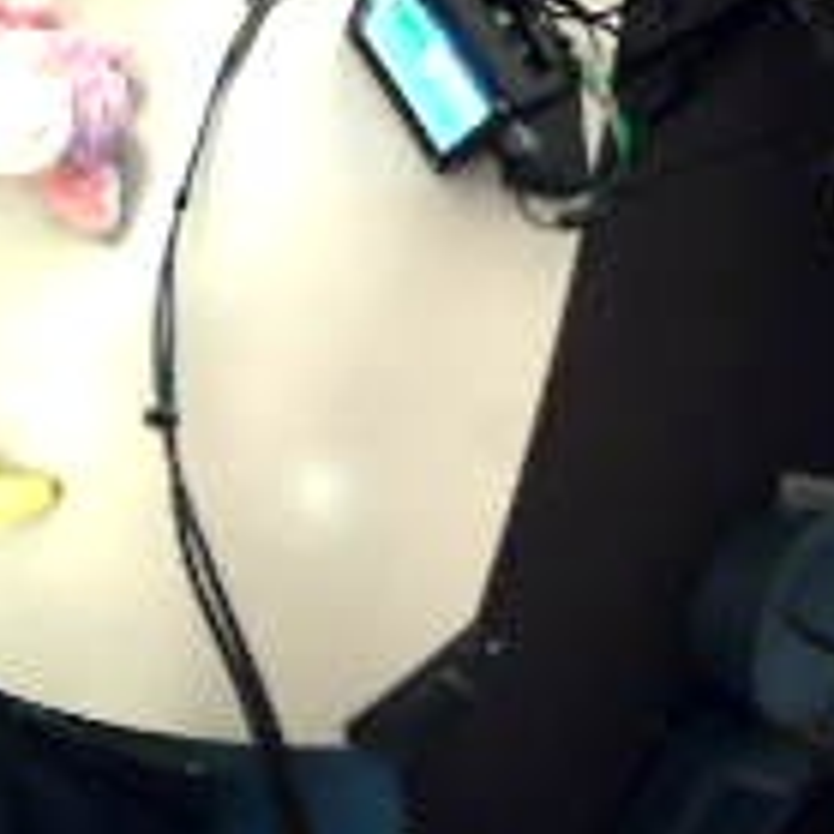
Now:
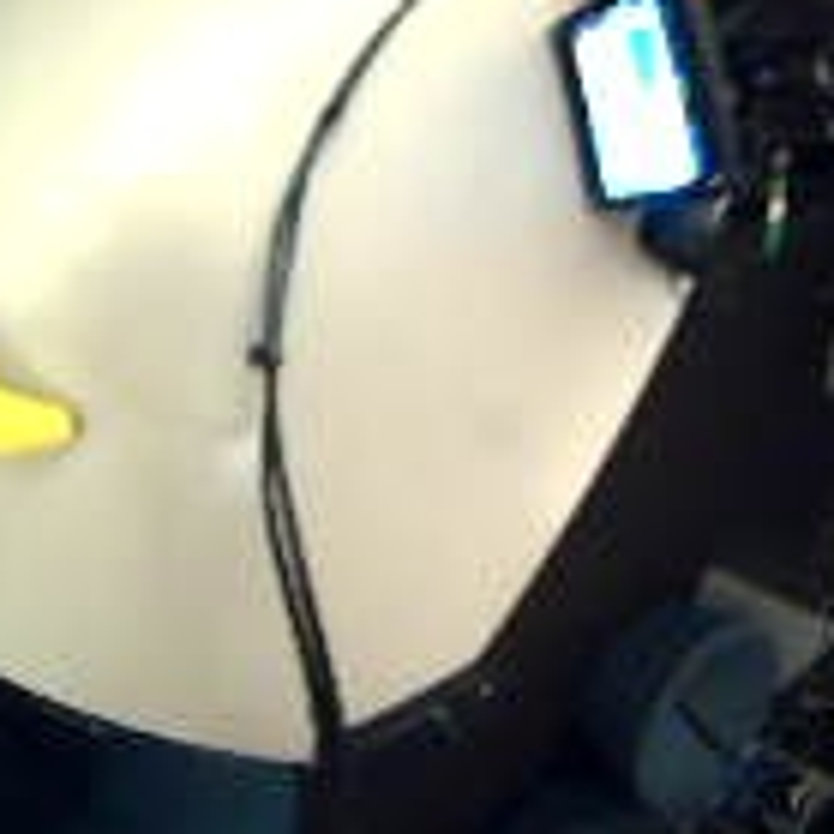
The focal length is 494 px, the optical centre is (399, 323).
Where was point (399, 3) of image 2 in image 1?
[213, 86]
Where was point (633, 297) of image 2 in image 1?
[519, 244]
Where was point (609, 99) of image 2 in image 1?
[407, 70]
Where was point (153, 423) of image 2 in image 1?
[117, 471]
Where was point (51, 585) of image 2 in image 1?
[80, 624]
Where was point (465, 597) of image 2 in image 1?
[442, 562]
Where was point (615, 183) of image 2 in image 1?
[441, 141]
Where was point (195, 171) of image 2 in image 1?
[91, 269]
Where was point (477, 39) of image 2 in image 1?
[290, 74]
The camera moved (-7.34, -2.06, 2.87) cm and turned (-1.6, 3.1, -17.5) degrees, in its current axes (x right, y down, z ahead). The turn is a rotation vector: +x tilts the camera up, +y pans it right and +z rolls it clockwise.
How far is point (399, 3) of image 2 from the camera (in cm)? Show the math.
Match in image 1: (213, 86)
Lens distortion: too large to triangulate
Depth by eye ≈ 21.7 cm
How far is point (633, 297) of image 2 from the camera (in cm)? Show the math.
Match in image 1: (519, 244)
Lens distortion: too large to triangulate
Depth by eye ≈ 29.4 cm
